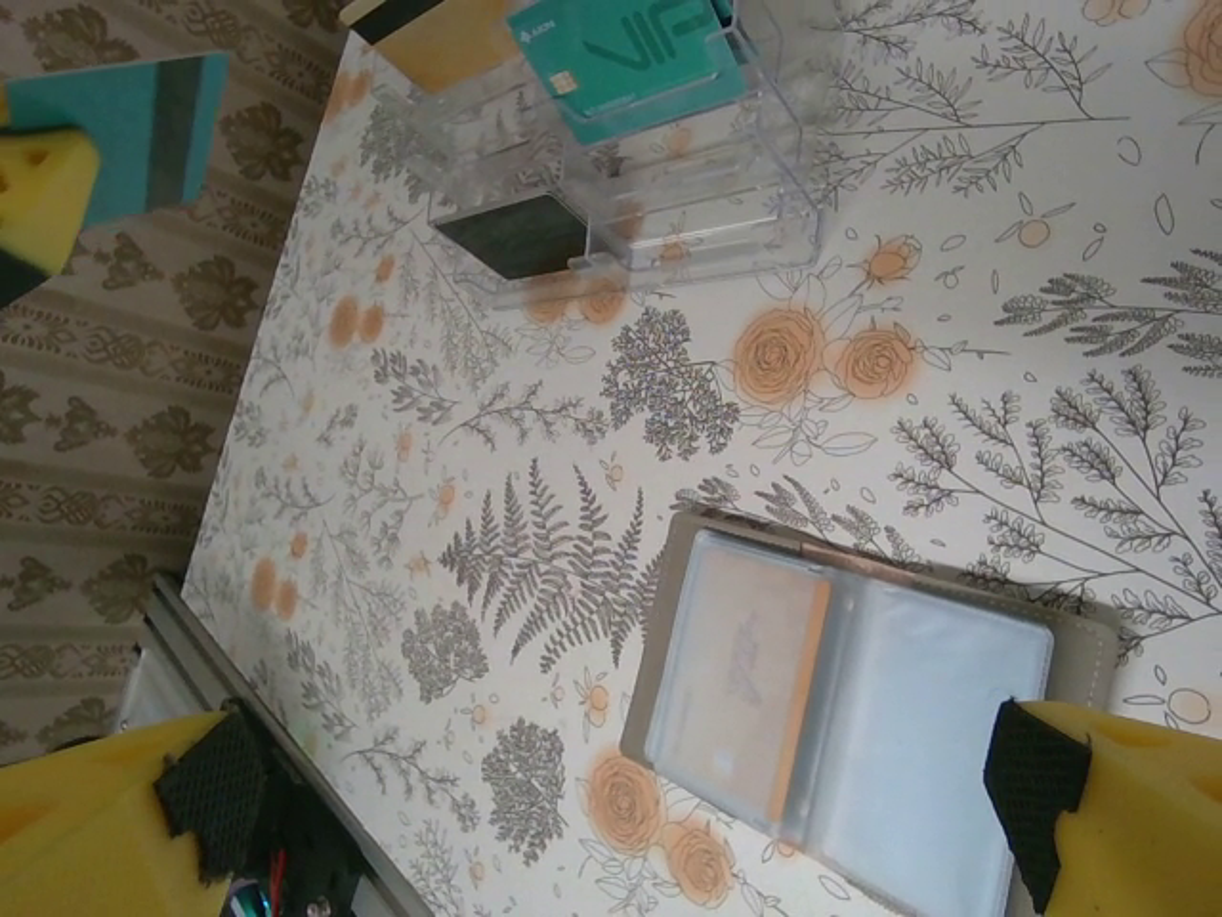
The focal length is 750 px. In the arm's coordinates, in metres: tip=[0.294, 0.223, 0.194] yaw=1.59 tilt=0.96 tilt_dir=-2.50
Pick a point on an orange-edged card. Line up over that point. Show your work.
Orange-edged card: at (755, 698)
Spot straight below the gripper: (990, 699)
Gap right in the picture ≈ -0.081 m
Gap up in the picture ≈ 0.001 m
Picture right, in the arm's axes = (cos(yaw), sin(yaw)) = (cos(1.59), sin(1.59)) = (-0.019, 1.000)
Picture up, in the arm's axes = (-sin(yaw), cos(yaw)) = (-1.000, -0.019)
Move = gap right × picture right + gap up × picture up = -0.081 × (-0.019, 1.000) + 0.001 × (-1.000, -0.019) = (0.001, -0.081) m
New position = tip + move = (0.294, 0.223) + (0.001, -0.081) = (0.295, 0.142) m
Distance to move = √(0.001² + (-0.081)²) = 0.081 m
Already lined up (within 0.02 m)? 0.081 ≥ 0.02, so no
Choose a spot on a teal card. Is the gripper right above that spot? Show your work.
Teal card: at (153, 125)
Spot straight below the gripper: (990, 699)
Gap right in the picture ≈ -0.150 m
Gap up in the picture ≈ 0.163 m
Picture right, in the arm's axes = (cos(yaw), sin(yaw)) = (cos(1.59), sin(1.59)) = (-0.019, 1.000)
Picture up, in the arm's axes = (-sin(yaw), cos(yaw)) = (-1.000, -0.019)
Move = gap right × picture right + gap up × picture up = -0.150 × (-0.019, 1.000) + 0.163 × (-1.000, -0.019) = (-0.160, -0.153) m
New position = tip + move = (0.294, 0.223) + (-0.160, -0.153) = (0.134, 0.070) m
Distance to move = √((-0.160)² + (-0.153)²) = 0.221 m
Lined up (within 0.02 m)? 0.221 ≥ 0.02, so no
